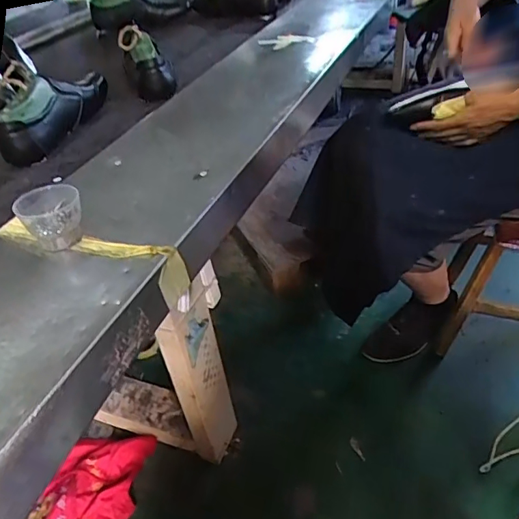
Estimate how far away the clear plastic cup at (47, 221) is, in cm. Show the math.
Opposite edges: (12, 210), (81, 210)
Actual size ≈ 7.3 cm
Size in pixels = 81 - 12 = 69 px
Focal length ≈ 490 px
Distance = focal length * actual size / size in pixels = 490 * 7.3 / 69 = 51.8 cm
